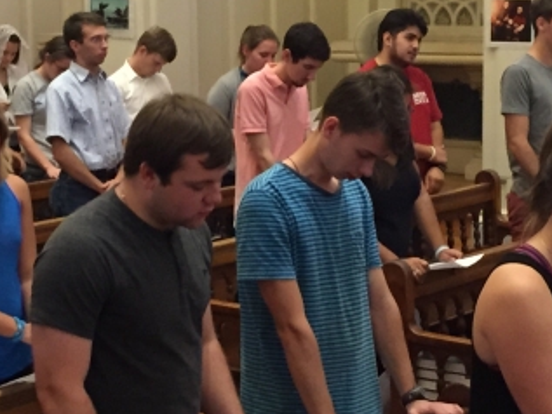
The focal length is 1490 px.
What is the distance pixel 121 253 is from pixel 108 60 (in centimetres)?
899

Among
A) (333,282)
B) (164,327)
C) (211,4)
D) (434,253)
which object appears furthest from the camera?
(211,4)

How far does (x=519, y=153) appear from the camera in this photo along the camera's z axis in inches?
250

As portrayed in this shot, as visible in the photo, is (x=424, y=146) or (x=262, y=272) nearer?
(x=262, y=272)

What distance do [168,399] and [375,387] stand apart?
89 centimetres

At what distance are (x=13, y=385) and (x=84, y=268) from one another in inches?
45.2

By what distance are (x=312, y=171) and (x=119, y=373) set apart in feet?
2.69

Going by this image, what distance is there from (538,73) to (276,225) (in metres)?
3.28

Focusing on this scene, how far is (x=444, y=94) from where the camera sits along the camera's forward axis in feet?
42.2

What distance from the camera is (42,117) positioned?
26.5 ft

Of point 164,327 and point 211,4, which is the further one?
point 211,4

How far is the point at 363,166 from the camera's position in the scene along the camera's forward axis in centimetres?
350

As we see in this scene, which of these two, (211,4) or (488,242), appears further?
(211,4)

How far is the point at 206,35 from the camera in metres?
12.2

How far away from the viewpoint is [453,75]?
12.6m

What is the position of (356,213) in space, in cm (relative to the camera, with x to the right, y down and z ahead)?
(19, 1, 362)

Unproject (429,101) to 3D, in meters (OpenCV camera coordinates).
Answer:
(0.78, -0.54, 7.68)

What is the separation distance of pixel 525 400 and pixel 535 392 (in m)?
0.03

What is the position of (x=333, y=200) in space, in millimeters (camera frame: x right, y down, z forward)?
(136, -15, 3572)

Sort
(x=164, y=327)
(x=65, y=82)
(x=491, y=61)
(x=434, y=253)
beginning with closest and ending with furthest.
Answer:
1. (x=164, y=327)
2. (x=434, y=253)
3. (x=65, y=82)
4. (x=491, y=61)

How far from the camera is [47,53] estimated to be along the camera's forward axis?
26.6 feet

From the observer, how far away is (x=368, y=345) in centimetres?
373

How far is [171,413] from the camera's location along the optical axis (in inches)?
119
